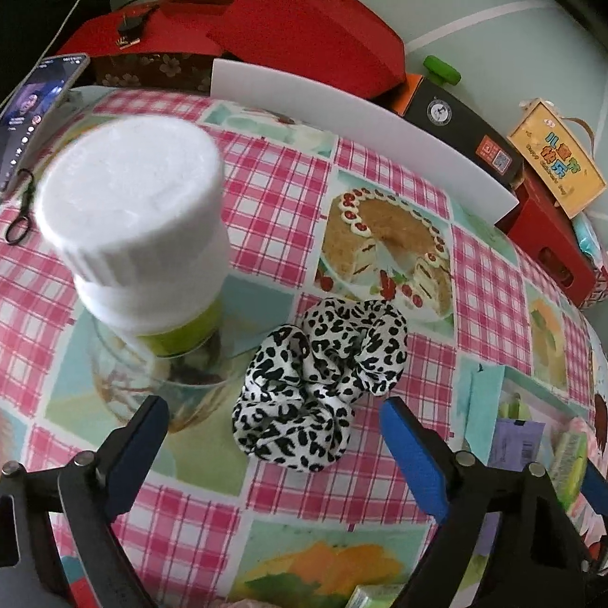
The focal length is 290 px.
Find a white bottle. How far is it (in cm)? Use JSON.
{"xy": [128, 203], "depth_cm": 5.2}
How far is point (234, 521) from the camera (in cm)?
11.6
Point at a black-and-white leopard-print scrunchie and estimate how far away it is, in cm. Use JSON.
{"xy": [292, 416], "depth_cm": 11.9}
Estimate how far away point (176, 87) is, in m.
0.34
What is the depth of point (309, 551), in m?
0.12
